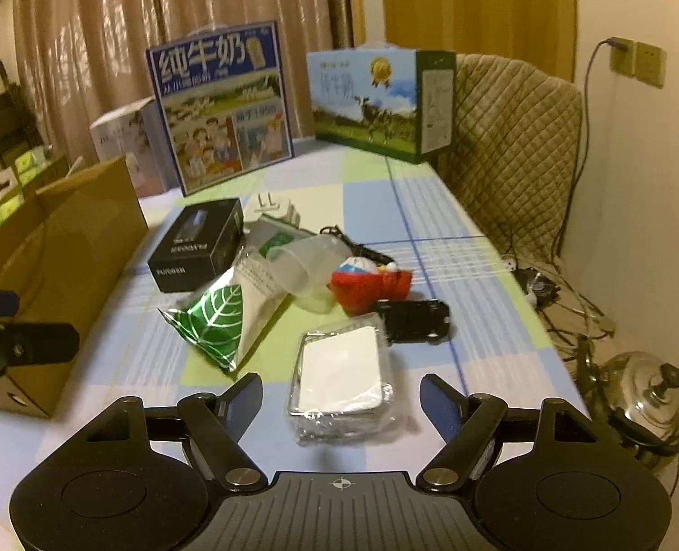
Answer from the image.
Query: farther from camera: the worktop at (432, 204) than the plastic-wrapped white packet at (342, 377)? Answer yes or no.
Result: yes
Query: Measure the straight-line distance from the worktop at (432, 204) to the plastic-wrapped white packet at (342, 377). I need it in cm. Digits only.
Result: 31.7
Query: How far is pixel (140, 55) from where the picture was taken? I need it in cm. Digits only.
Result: 110.9
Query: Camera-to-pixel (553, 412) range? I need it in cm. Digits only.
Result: 7.0
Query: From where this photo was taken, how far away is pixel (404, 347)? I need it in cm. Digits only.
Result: 26.6
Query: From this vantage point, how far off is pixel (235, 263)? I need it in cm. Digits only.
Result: 29.4
